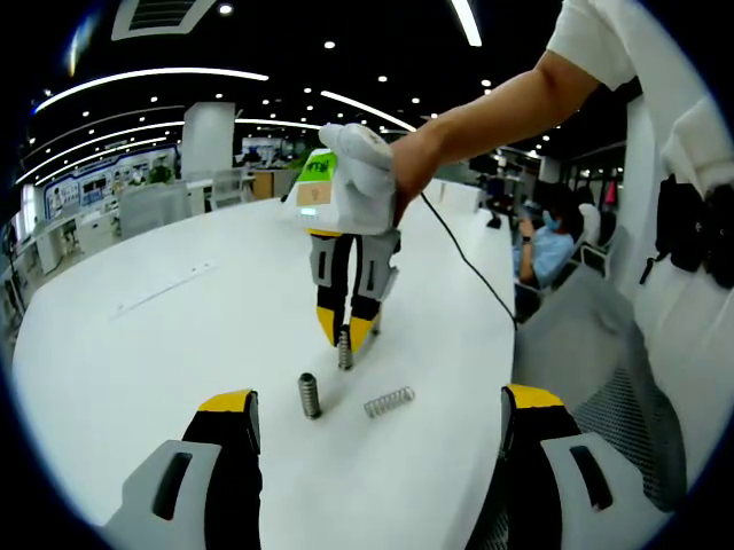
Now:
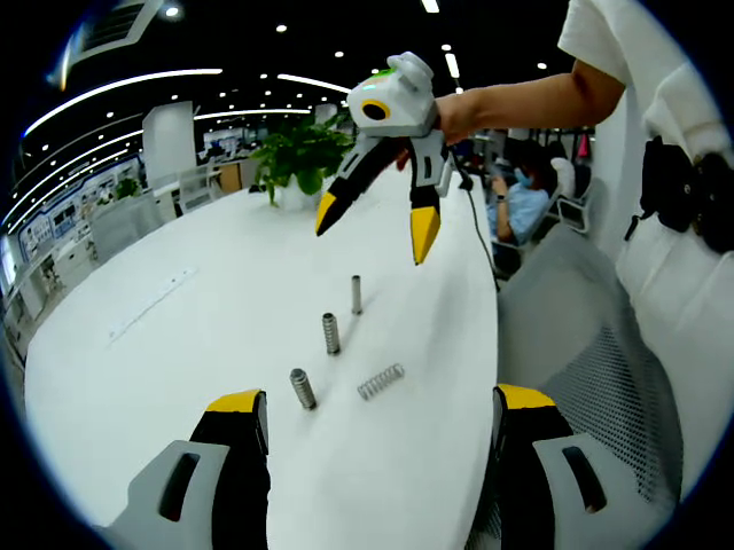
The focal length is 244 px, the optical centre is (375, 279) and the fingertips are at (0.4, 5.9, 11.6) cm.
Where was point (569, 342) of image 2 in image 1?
[583, 380]
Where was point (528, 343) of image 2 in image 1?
[540, 381]
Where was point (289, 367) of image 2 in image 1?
[299, 372]
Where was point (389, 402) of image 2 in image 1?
[396, 422]
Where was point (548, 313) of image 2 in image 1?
[563, 353]
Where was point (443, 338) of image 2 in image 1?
[456, 368]
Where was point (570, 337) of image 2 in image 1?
[584, 376]
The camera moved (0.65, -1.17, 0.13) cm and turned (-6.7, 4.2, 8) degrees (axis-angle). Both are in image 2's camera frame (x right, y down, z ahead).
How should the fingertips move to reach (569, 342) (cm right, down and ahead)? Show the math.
Match in image 1: (583, 380)
Lens distortion: too large to triangulate
Estimated depth ≈ 20.6 cm
Right of the camera ≈ 22.1 cm
Down from the camera ≈ 7.2 cm
From the fingertips = (right, down, depth) − fingertips = (22.1, 7.2, 20.6) − (0.4, 5.9, 11.6) = (21.7, 1.3, 9.0) cm
If I closed now, would that point be between the fingertips? no
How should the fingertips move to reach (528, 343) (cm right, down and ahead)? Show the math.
Match in image 1: (540, 381)
Lens distortion: too large to triangulate
Estimated depth ≈ 26.8 cm
Right of the camera ≈ 20.1 cm
Down from the camera ≈ 8.4 cm
From the fingertips = (right, down, depth) − fingertips = (20.1, 8.4, 26.8) − (0.4, 5.9, 11.6) = (19.7, 2.5, 15.2) cm
If I closed now, would that point be between the fingertips? no
